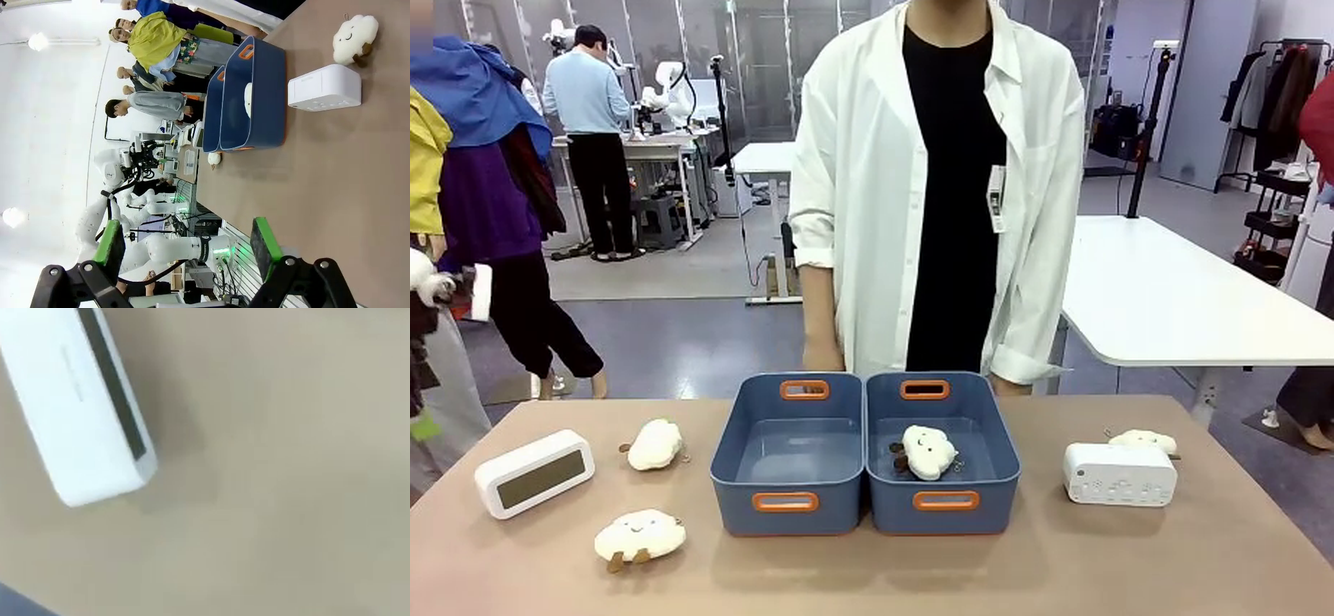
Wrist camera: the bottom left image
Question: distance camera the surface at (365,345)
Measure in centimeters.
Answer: 31.2 centimeters

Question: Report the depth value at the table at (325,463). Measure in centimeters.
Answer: 32.6 centimeters

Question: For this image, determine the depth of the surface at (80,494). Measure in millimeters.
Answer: 270 millimeters

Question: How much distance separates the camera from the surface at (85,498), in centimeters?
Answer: 27.2 centimeters

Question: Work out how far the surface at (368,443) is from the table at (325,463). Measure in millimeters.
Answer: 31 millimeters

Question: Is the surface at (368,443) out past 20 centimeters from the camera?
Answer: yes

